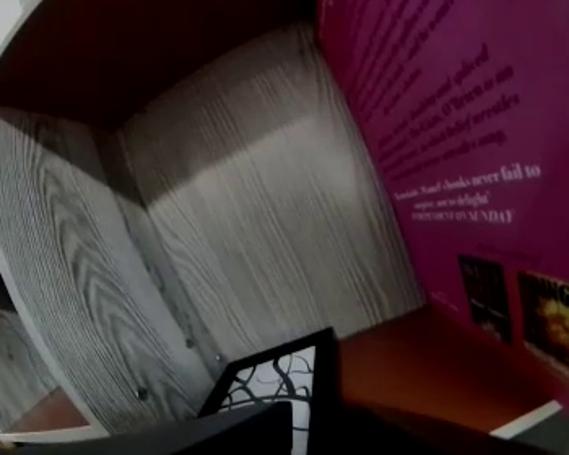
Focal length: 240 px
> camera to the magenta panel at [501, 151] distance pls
6.2 cm.
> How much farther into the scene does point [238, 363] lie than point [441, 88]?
The gap is 12.4 cm.
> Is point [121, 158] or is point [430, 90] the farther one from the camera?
Point [121, 158] lies farther out.
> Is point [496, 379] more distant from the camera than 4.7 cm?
Yes.
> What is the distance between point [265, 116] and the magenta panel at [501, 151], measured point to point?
I get 16.4 cm.
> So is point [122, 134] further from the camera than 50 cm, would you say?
No.
